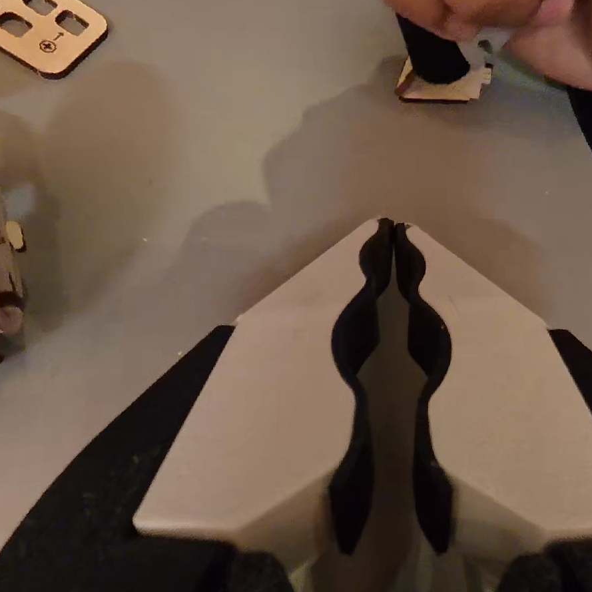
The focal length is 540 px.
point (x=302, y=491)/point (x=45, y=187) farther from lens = point (x=45, y=187)
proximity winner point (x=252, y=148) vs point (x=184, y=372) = point (x=184, y=372)
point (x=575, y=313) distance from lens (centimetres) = 17.2
